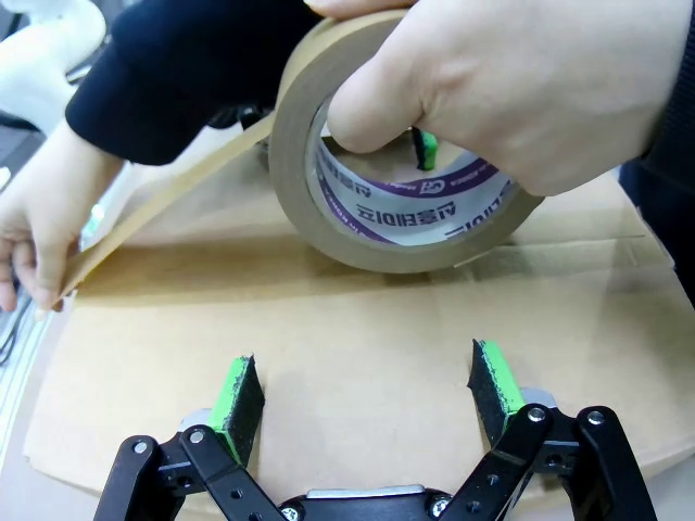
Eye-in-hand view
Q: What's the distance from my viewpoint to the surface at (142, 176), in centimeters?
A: Estimated at 46.9 cm.
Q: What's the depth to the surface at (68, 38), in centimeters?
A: Somewhere near 40.3 cm.
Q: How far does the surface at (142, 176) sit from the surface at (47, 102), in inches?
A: approx 7.8 in
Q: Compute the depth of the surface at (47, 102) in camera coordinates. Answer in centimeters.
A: About 40.7 cm.
